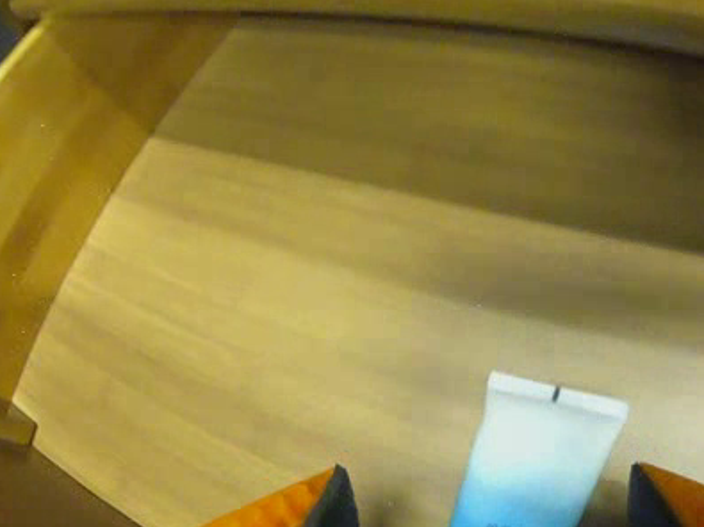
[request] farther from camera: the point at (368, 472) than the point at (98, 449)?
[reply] Nope
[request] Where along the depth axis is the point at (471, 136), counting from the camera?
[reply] Roughly 24 centimetres from the viewpoint.
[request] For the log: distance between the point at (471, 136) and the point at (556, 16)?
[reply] It comes to 12 centimetres.
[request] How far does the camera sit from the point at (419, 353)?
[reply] I'd estimate 20 centimetres.
